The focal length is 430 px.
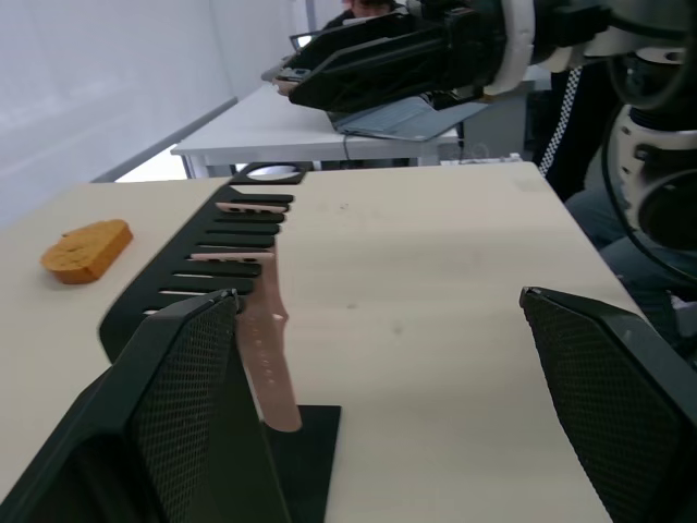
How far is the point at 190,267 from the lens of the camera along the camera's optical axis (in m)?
0.153

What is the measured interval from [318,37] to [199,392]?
0.207 metres

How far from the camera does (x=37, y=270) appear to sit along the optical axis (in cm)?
51.9

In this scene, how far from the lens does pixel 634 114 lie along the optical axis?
10.36 inches

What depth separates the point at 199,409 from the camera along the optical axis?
0.256 ft

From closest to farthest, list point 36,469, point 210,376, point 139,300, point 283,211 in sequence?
1. point 36,469
2. point 210,376
3. point 139,300
4. point 283,211

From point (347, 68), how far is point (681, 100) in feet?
0.625

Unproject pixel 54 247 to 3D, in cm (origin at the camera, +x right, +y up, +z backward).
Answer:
(-34.3, 1.8, -50.4)

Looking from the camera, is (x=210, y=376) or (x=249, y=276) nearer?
(x=210, y=376)

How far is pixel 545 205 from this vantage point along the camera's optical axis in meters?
0.546

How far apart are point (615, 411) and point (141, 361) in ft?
0.248

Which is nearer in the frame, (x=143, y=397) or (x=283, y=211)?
(x=143, y=397)

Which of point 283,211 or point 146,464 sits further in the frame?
point 283,211

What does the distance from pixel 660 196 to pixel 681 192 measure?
0.42 inches

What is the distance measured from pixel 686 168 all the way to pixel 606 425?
10.20 inches

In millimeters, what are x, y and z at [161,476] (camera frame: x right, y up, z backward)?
(-27, -31, -63)

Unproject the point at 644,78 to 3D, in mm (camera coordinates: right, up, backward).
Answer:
(174, 107, -244)

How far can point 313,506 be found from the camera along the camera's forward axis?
0.241 meters

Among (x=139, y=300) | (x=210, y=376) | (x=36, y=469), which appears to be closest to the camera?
(x=36, y=469)

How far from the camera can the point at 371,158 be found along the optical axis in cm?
90.2

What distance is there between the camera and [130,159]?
1.052 metres

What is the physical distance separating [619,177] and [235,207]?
0.885 ft

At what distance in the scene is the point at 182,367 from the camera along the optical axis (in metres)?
0.071
